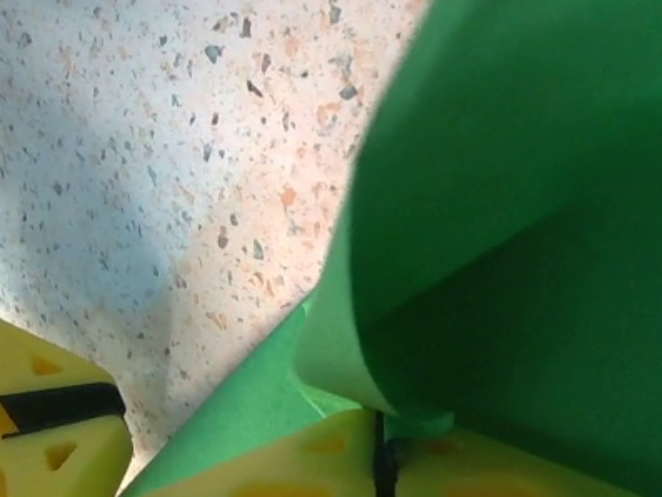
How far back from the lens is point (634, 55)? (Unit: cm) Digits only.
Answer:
6.1
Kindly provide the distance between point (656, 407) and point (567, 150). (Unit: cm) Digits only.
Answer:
2.9
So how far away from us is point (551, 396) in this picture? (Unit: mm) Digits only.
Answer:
76
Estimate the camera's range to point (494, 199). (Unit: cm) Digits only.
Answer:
7.4
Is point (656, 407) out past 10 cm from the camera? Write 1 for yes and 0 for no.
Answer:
0
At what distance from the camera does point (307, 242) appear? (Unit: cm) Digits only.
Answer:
11.0
